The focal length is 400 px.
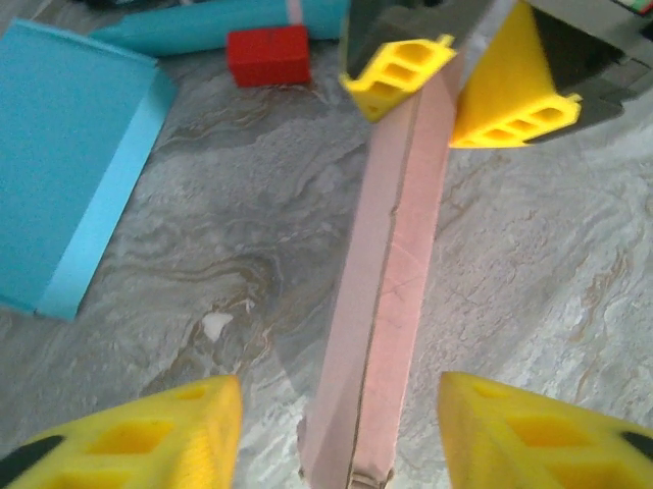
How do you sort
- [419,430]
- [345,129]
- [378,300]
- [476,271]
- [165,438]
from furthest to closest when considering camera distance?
[345,129] → [476,271] → [419,430] → [378,300] → [165,438]

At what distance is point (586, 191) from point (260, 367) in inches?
10.49

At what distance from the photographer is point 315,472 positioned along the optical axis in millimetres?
142

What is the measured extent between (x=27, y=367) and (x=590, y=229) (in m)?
0.413

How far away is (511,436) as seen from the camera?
6.3 cm

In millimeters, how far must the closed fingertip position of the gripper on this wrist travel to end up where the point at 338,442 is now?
52

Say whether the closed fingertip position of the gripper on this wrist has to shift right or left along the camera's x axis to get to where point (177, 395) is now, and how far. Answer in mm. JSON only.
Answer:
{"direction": "left", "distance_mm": 32}

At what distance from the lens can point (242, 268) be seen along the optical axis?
0.950 feet

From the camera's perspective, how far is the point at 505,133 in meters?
0.159

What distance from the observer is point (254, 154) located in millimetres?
310

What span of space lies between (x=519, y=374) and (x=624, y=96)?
0.200m

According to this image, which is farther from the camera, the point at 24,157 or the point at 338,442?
the point at 24,157

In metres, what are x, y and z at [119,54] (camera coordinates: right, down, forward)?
(-0.160, -0.145, 0.300)

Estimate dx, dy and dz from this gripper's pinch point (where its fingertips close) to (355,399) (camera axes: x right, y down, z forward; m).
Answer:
(0.007, 0.016, 0.038)

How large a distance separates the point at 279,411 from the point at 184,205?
0.165 meters

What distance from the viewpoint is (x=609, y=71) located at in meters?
0.112

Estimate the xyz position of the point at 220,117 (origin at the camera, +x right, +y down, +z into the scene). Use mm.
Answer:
(-88, -102, 318)

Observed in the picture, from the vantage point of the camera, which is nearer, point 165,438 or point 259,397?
point 165,438

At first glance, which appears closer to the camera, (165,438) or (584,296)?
(165,438)

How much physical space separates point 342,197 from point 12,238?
0.750 feet

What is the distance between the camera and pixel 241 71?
0.305m

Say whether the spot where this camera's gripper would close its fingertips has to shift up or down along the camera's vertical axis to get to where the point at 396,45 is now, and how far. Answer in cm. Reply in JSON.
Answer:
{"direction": "up", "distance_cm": 9.3}

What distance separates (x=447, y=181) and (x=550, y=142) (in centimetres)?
8.6

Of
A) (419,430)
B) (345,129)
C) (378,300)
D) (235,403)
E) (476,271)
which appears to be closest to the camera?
(235,403)

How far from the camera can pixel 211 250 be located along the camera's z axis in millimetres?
294

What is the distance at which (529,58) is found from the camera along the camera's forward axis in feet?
0.459

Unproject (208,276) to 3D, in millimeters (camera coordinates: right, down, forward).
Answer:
(-89, 23, 289)
